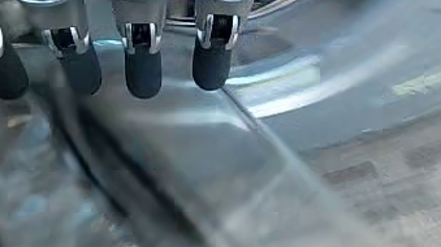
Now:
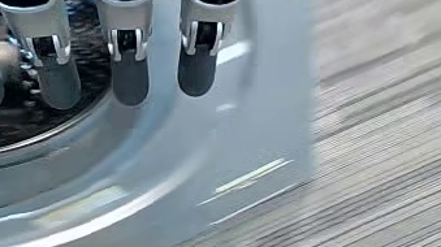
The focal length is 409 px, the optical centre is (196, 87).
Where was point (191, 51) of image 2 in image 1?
on the gripper
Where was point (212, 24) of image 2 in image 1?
on the gripper
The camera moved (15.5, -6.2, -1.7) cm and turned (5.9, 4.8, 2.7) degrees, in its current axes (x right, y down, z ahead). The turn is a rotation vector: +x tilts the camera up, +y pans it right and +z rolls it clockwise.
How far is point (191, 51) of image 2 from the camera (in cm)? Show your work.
Same point in image 1: it moves with the camera, so can't triangulate
Depth ≈ 14.2 cm
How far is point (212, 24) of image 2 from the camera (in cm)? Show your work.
Same point in image 1: it moves with the camera, so can't triangulate
Depth ≈ 12.7 cm
